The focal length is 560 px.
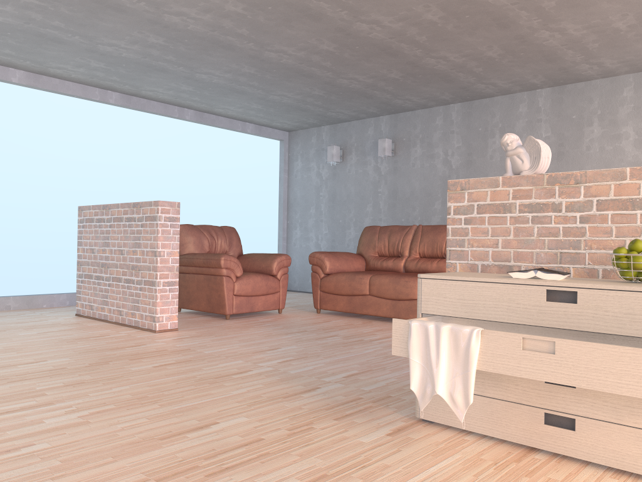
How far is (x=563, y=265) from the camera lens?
2.36 m

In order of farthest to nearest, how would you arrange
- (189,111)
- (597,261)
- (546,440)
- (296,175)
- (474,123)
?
(296,175) → (189,111) → (474,123) → (597,261) → (546,440)

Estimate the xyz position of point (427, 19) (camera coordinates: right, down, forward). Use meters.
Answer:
(0.82, -1.70, 4.27)

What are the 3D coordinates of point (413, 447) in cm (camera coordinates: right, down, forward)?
(34, 75, 202)

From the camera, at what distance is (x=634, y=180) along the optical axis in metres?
2.19

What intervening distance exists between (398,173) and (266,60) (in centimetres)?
265

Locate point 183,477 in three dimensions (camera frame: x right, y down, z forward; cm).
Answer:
(-43, 73, 172)

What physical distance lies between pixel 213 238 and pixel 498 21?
3.43m

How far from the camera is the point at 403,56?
5119 millimetres

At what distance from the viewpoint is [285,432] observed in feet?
7.04

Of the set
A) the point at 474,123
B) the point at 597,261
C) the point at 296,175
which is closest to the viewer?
the point at 597,261

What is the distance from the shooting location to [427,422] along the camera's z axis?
2.31 m

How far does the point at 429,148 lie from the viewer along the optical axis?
22.9ft

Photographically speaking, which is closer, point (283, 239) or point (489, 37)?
point (489, 37)

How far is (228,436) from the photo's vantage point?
2.09 metres

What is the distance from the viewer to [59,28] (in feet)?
15.0

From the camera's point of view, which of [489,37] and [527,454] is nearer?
[527,454]

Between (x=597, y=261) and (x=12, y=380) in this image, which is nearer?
(x=597, y=261)

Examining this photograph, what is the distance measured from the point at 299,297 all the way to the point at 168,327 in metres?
3.21

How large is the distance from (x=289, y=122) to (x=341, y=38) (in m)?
3.34

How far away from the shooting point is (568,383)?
67.2 inches

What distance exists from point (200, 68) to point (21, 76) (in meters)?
1.90

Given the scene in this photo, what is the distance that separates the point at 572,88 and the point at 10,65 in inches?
227
